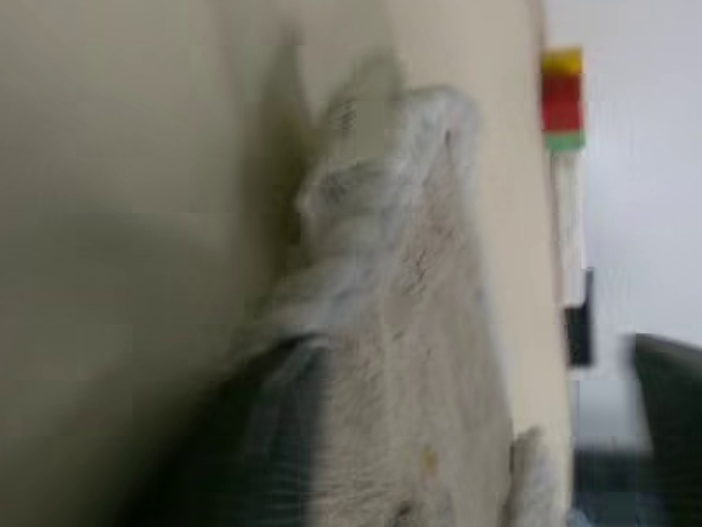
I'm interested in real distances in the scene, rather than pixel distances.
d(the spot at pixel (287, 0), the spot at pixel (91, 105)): 5.4 centimetres
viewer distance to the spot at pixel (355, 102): 12.0 centimetres
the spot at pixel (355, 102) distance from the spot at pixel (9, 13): 6.3 centimetres
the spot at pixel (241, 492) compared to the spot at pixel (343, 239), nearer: The spot at pixel (241, 492)
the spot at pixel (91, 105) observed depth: 7.5 centimetres
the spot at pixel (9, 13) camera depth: 6.6 centimetres
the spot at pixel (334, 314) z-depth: 9.7 centimetres
